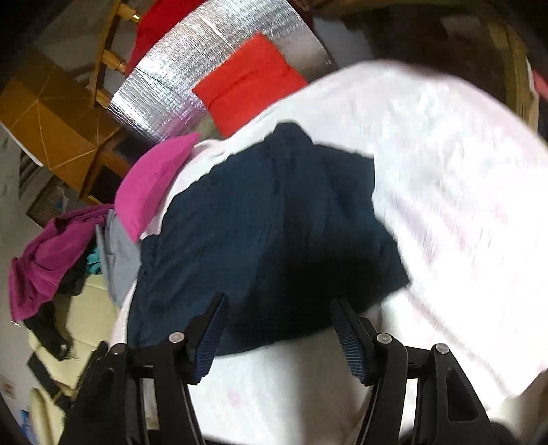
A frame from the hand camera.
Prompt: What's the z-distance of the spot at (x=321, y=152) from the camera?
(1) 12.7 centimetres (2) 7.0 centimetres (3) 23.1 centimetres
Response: 3

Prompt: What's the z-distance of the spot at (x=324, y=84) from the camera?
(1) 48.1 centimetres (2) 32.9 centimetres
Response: 1

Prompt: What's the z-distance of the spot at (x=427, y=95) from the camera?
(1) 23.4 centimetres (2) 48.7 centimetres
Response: 1

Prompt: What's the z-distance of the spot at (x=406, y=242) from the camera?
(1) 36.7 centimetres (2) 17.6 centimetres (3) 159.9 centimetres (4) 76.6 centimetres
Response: 2

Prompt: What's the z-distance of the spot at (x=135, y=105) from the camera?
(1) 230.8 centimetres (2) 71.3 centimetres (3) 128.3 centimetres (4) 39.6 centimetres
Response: 2

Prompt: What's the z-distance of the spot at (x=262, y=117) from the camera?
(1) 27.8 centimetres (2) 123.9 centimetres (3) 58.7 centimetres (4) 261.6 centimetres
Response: 3

